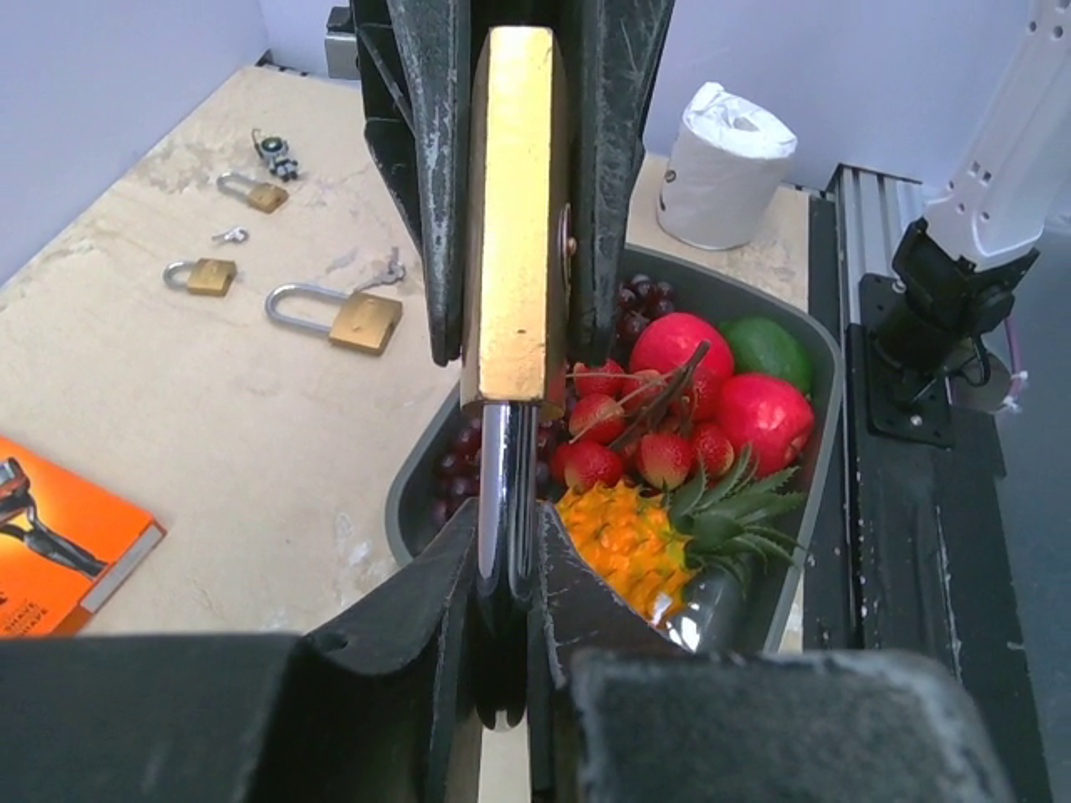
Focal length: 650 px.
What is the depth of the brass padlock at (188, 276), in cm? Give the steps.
True size ≈ 6.7 cm
Edge pixels: (163, 276), (235, 276)
Size in the image = 235 - 163 = 72 px
Depth = focal length * true size / size in the image = 650 * 6.7 / 72 = 60.5 cm
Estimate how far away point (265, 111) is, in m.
0.74
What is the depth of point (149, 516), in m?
0.43
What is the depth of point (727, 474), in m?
0.43
